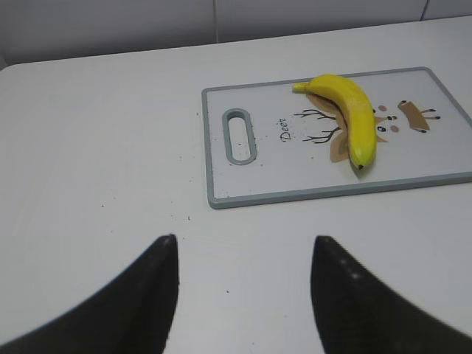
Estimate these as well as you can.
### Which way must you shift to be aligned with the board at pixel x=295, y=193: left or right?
right

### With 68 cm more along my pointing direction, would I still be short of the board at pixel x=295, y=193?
no

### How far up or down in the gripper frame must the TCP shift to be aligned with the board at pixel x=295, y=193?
down by 10.5 cm

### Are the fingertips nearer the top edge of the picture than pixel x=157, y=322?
yes

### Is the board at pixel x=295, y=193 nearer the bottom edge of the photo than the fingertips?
no

